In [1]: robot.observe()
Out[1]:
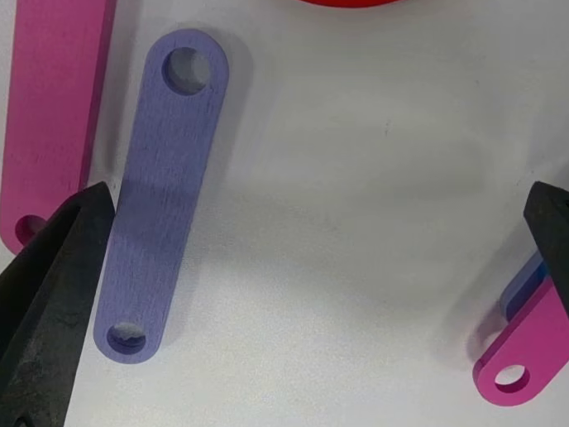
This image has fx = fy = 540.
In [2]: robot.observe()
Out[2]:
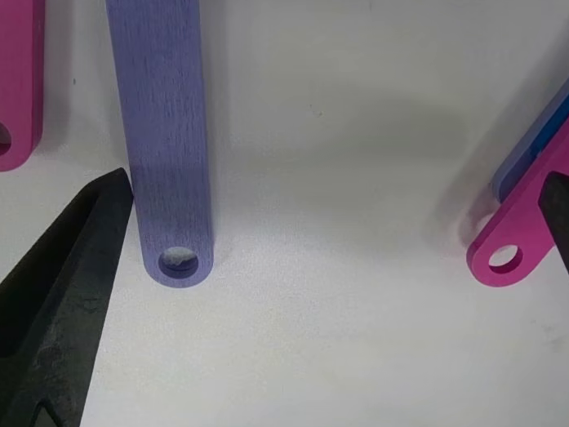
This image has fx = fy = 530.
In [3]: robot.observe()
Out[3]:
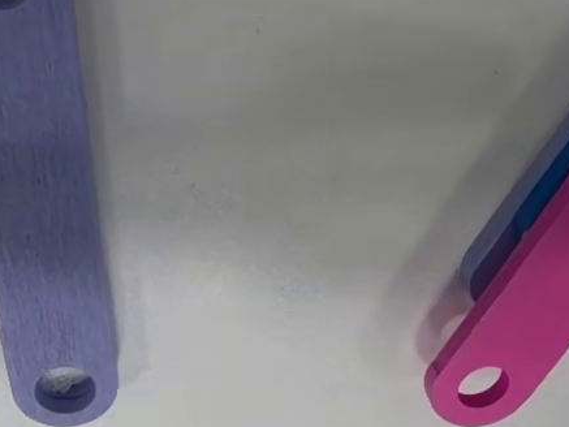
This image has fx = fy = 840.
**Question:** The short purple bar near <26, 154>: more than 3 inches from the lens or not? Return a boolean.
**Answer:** True

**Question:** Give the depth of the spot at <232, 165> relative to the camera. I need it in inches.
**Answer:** About 5.2 inches

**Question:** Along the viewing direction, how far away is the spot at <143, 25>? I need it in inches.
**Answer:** About 4.6 inches

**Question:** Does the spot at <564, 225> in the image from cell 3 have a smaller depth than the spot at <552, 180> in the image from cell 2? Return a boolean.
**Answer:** False

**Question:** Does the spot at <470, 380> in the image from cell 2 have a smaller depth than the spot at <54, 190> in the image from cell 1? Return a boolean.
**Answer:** False

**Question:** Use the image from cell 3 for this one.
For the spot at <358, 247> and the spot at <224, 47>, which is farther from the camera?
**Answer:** The spot at <358, 247>

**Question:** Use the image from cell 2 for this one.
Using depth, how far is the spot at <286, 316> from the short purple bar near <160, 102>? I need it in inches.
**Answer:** About 2.9 inches

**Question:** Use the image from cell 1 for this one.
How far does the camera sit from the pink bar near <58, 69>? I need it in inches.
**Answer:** About 4.5 inches

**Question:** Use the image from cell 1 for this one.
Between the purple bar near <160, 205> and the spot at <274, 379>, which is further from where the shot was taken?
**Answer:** The spot at <274, 379>

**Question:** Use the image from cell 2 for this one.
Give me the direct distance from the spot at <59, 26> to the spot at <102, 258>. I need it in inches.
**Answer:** About 2.0 inches

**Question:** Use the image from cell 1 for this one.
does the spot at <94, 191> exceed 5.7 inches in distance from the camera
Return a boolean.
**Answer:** False

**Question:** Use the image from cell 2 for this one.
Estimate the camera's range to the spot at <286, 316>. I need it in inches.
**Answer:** About 6.2 inches

